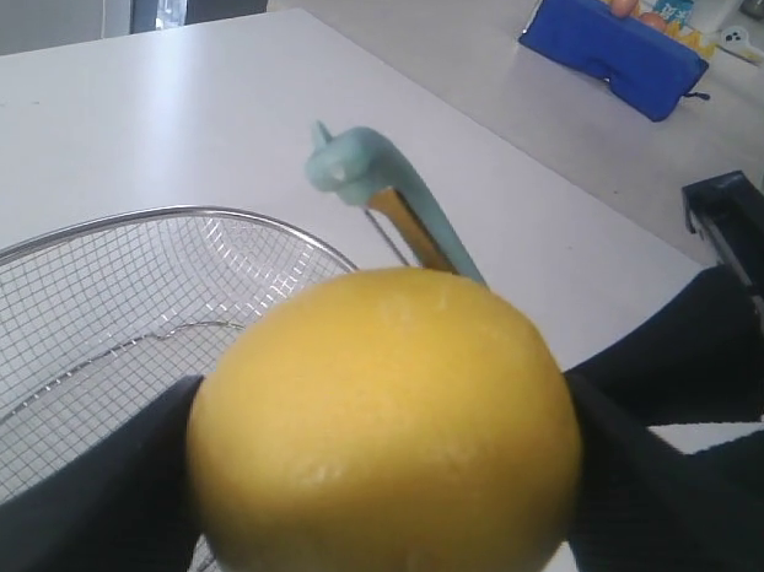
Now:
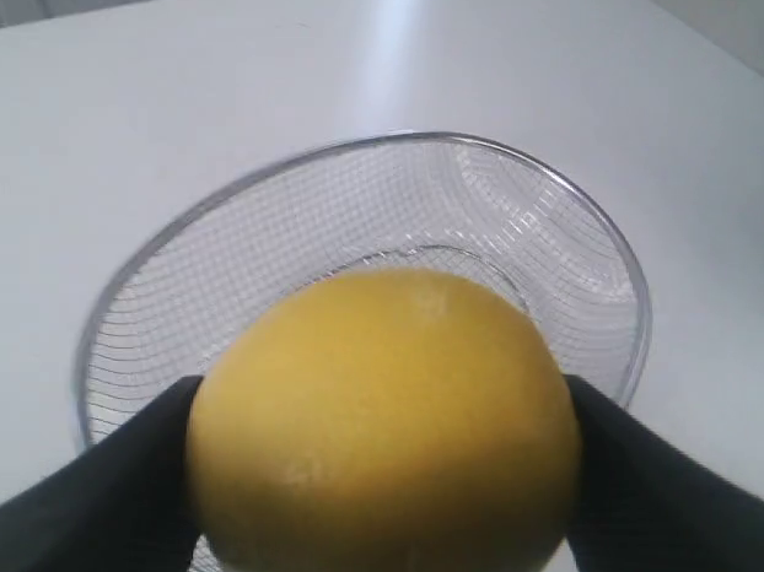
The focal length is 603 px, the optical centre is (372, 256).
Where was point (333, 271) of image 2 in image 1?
[72, 371]
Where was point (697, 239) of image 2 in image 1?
hidden
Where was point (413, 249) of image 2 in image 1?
[171, 330]
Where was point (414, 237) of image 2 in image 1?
[171, 317]
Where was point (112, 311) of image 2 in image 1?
out of view
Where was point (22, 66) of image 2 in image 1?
out of view
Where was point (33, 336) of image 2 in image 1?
out of view
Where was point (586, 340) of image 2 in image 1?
hidden
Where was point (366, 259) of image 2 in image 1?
[115, 351]
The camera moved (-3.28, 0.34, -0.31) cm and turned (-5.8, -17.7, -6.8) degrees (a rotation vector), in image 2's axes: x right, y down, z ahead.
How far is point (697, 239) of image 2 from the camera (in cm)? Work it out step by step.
Match in image 1: hidden, so can't triangulate
Depth by eye ≈ 47.7 cm
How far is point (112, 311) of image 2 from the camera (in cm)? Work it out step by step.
Match in image 1: out of view, so can't triangulate
Depth by eye ≈ 27.8 cm
